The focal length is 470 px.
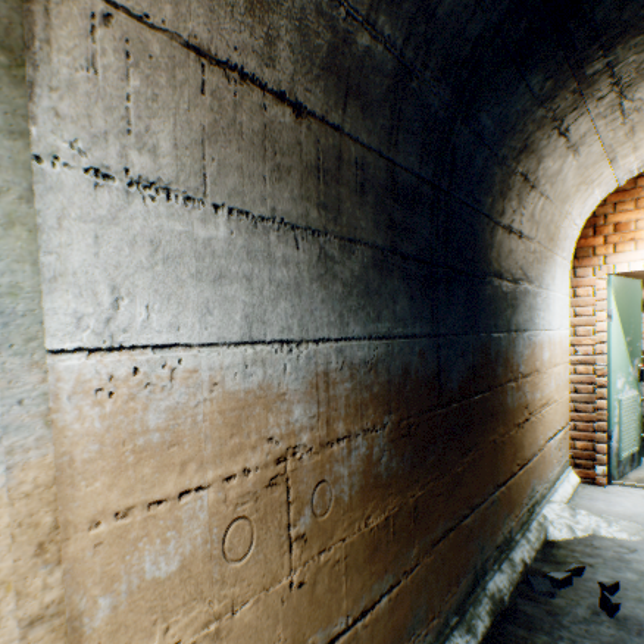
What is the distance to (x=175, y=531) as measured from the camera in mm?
969

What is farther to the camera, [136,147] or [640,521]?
[640,521]

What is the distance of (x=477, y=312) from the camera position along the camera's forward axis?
2.76 meters

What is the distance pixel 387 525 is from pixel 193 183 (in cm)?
142

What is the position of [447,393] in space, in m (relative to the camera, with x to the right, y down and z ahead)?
(0.60, 0.36, 2.36)

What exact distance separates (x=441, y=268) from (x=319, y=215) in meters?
1.01

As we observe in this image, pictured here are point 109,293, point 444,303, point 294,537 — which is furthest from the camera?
point 444,303

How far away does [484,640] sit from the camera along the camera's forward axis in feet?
7.88

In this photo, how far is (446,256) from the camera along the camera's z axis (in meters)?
2.40

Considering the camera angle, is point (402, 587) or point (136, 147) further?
point (402, 587)

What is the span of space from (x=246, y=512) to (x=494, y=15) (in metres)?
2.12

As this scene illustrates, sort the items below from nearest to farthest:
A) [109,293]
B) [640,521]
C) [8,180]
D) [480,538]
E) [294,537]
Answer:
[8,180], [109,293], [294,537], [480,538], [640,521]

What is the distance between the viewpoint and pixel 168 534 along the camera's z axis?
95 centimetres

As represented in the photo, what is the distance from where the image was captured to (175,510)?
0.97 metres

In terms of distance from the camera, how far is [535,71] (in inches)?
103

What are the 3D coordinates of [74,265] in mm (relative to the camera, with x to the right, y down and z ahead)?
(-458, -103, 835)

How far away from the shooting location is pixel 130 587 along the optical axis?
2.84 ft

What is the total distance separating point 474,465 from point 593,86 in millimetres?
2277

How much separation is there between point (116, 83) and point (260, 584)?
122cm

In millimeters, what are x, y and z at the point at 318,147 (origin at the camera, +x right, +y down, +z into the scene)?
(-21, -521, 1511)

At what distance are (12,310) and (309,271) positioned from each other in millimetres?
884

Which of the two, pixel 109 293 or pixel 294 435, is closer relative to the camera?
pixel 109 293

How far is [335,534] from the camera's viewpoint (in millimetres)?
1492
